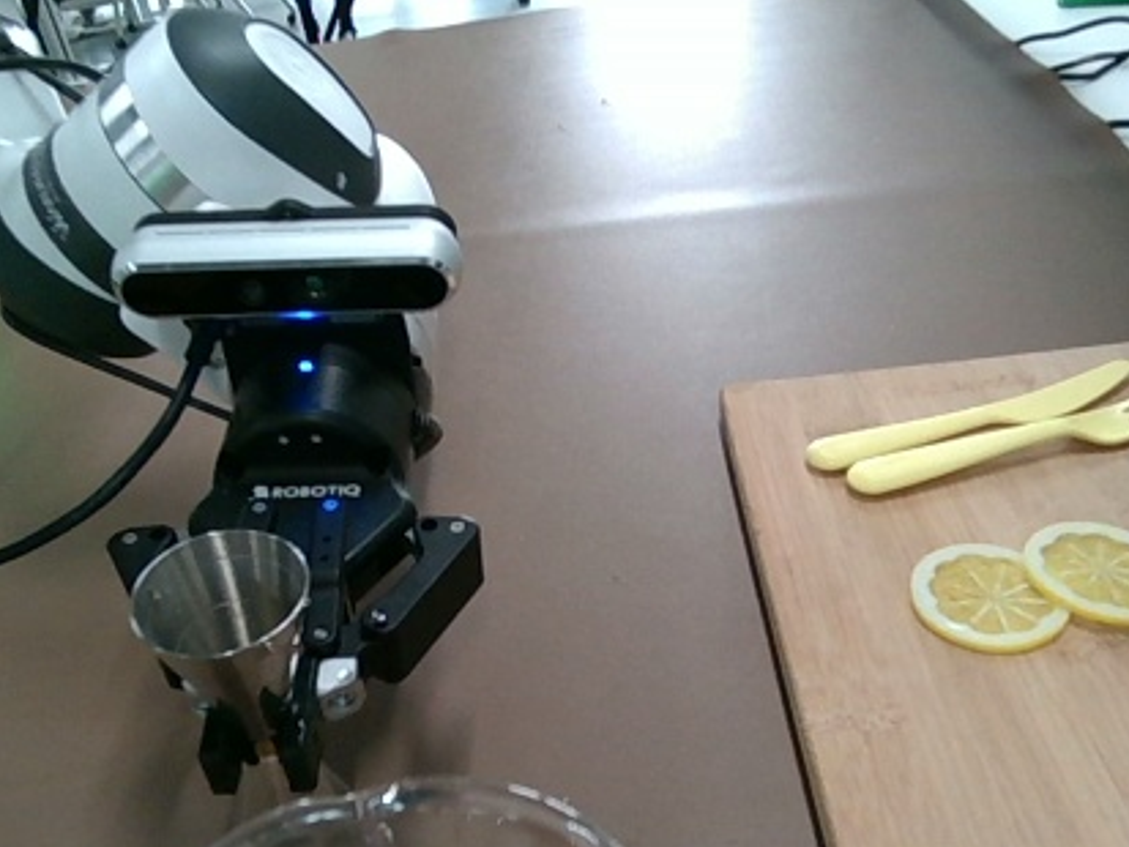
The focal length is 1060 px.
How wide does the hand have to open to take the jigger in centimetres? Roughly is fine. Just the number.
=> 5
